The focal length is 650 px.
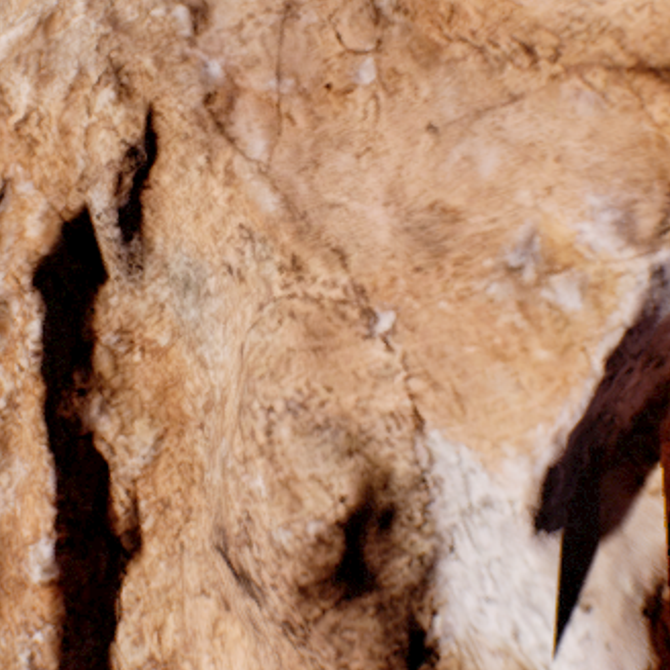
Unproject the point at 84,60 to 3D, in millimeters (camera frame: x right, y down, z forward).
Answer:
(-6125, -6706, 14622)

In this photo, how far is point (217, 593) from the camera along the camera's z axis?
1407 centimetres

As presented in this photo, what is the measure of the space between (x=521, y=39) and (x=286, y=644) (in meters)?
12.1

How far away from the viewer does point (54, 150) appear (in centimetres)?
1488

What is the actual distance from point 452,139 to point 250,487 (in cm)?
760

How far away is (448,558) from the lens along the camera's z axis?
11.4m

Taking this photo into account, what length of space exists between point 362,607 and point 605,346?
18.8 feet

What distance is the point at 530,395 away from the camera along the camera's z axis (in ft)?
35.1

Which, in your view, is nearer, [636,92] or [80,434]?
[636,92]

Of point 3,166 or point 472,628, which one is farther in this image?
point 3,166

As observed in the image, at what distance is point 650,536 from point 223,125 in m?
10.7

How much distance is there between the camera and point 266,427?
11773mm

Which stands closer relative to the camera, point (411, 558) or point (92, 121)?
point (411, 558)

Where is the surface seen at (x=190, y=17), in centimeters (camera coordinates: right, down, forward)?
(-347, -767, 1456)

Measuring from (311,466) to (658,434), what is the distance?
567cm

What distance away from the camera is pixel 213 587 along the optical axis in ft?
46.5

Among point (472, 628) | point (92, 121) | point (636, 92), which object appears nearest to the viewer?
point (472, 628)

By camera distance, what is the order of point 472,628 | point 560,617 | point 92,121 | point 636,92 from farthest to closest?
1. point 92,121
2. point 636,92
3. point 472,628
4. point 560,617

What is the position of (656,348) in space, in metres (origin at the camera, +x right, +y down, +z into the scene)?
(5.06, 0.11, 11.22)

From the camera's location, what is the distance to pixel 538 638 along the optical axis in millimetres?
10076

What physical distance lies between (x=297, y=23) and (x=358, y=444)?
9612 millimetres

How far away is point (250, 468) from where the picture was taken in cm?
1201

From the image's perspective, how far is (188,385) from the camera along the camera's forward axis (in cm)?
1471
